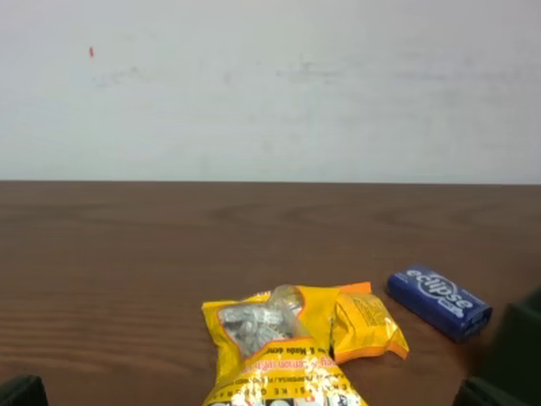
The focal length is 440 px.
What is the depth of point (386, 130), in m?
0.58
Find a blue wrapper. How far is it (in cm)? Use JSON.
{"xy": [426, 292], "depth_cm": 35.9}
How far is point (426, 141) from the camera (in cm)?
58.3
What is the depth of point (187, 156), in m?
0.60
